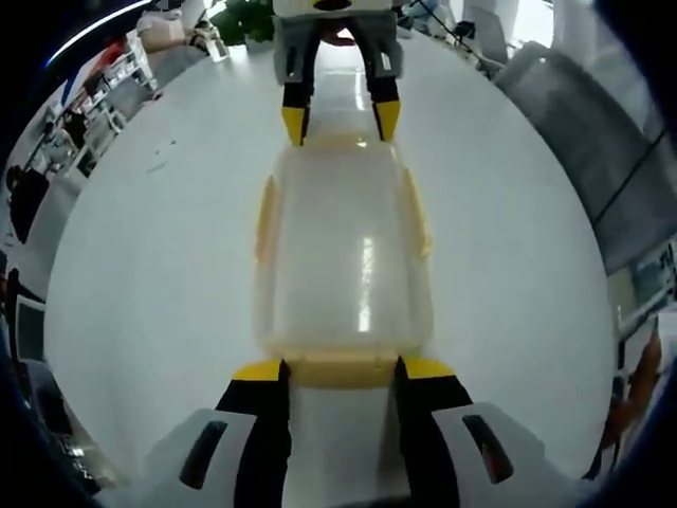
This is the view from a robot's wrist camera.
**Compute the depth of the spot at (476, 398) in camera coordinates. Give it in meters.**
That's 0.105 m.

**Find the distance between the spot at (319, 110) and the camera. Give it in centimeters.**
About 22.9 cm.

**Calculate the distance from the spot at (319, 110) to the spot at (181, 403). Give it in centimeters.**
I get 32.6 cm.

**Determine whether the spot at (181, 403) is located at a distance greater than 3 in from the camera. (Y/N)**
Y

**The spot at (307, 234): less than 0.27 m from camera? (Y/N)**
Y

